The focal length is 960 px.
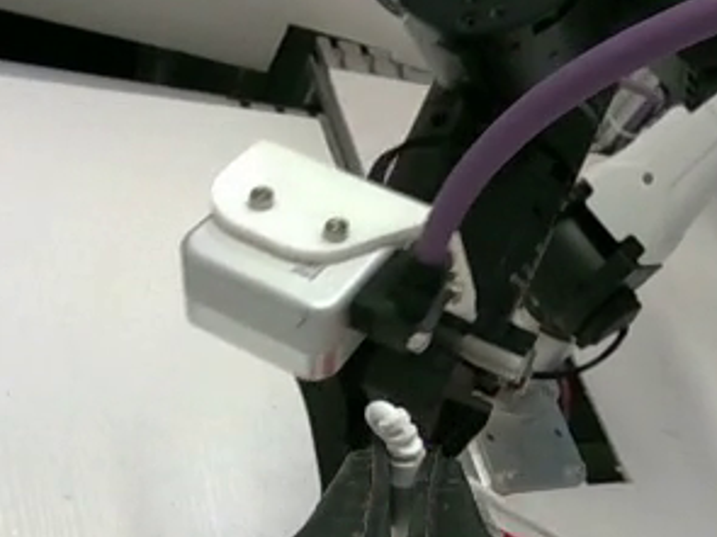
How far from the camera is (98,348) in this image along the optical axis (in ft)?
1.845

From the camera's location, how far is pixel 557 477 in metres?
0.636

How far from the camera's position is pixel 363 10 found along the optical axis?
85.1 centimetres

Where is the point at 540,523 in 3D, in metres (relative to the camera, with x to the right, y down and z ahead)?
(0.120, 0.167, 0.605)

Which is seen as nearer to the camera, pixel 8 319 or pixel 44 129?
pixel 8 319

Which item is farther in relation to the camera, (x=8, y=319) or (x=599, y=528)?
(x=599, y=528)

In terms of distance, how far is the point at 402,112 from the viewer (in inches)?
32.64

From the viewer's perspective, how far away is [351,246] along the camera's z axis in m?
0.214

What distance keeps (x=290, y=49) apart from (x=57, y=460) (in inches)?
18.13

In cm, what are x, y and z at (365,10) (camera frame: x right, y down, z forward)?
(0.8, -22.1, 85.1)

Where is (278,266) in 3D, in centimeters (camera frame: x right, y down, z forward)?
(-1.7, 0.0, 21.3)

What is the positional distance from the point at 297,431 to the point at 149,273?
137mm

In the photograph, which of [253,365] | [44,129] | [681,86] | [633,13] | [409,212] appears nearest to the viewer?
[409,212]

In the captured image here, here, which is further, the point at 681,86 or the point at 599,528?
the point at 599,528

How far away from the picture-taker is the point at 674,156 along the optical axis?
525 millimetres

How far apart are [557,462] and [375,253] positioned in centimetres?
47.0

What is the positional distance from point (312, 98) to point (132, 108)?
0.172m

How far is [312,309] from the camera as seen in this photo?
0.207 meters

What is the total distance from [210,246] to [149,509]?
331mm

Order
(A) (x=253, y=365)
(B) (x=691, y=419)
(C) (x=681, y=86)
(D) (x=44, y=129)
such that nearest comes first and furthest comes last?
1. (C) (x=681, y=86)
2. (A) (x=253, y=365)
3. (D) (x=44, y=129)
4. (B) (x=691, y=419)

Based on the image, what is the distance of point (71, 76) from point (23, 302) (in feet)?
0.675

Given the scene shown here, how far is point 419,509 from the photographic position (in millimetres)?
114

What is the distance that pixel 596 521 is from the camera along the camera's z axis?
627 mm
